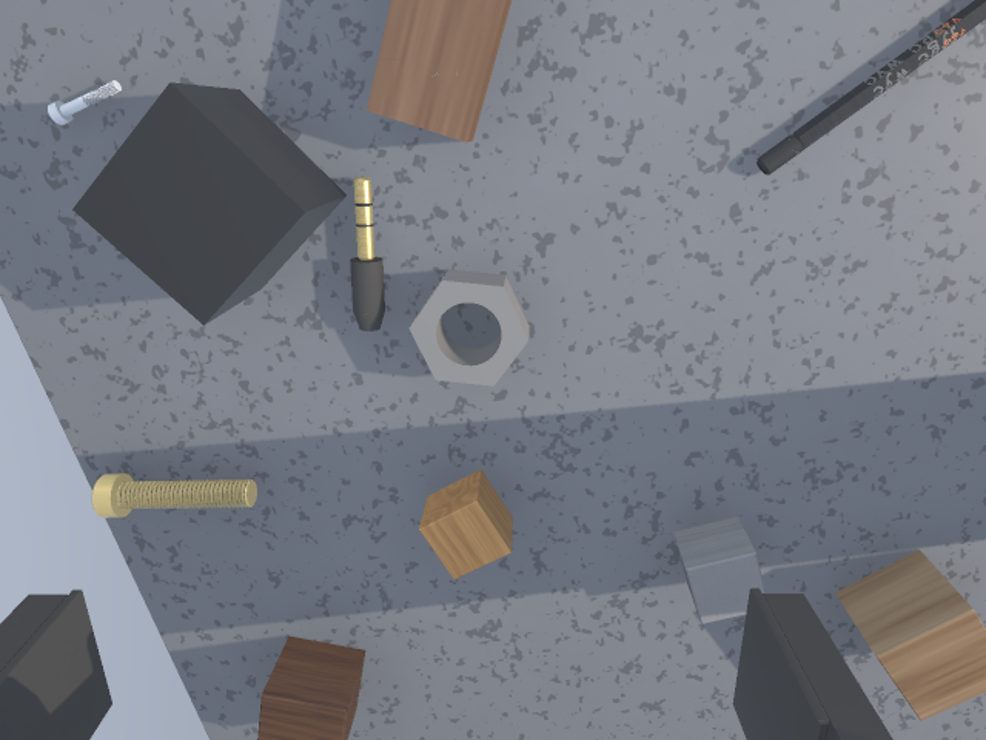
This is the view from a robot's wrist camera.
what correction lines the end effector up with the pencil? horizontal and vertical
Just 0.137 metres to the right and 0.078 metres up.
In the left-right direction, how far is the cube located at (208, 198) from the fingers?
Maybe 0.078 metres to the left.
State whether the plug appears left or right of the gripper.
My answer: left.
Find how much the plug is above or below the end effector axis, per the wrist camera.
A correction of 0.017 metres up.
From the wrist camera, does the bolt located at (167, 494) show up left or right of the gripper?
Left, as far as I can tell.
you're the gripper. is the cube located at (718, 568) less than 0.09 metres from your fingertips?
No
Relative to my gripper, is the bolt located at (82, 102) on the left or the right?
Going by the photo, left.
